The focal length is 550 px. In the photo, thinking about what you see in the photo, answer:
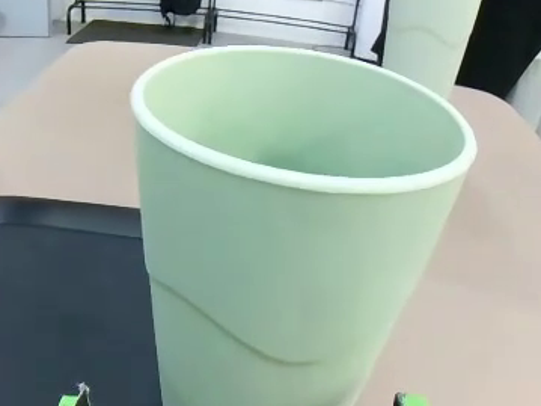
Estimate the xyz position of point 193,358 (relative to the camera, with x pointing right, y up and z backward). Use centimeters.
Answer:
(-2.1, -4.2, -14.4)

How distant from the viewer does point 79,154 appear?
42.5cm

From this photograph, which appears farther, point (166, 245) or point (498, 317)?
point (498, 317)

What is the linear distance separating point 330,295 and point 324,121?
7.7 cm

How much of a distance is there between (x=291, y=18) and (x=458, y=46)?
3680 millimetres

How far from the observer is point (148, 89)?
133 millimetres

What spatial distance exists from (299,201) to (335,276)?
2.1cm

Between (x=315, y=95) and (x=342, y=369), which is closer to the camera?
(x=342, y=369)

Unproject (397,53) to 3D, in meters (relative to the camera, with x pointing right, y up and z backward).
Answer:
(0.120, 0.142, -0.495)

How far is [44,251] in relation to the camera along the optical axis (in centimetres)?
31.3

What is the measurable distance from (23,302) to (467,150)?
9.68 inches

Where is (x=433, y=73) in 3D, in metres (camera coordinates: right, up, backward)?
(0.152, 0.122, -0.486)

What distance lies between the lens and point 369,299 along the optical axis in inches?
4.78

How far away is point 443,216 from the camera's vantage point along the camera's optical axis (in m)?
0.12

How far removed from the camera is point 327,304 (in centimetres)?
11.8

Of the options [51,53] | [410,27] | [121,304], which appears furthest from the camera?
[51,53]

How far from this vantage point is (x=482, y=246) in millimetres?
387

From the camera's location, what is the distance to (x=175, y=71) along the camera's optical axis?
14.7 centimetres

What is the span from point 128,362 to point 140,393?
20 mm

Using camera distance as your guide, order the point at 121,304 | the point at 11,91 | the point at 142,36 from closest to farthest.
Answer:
the point at 121,304, the point at 11,91, the point at 142,36

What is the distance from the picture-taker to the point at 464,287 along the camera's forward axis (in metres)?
0.34

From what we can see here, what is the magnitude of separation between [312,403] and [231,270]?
57 mm

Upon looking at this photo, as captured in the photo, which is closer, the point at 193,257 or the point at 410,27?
the point at 193,257
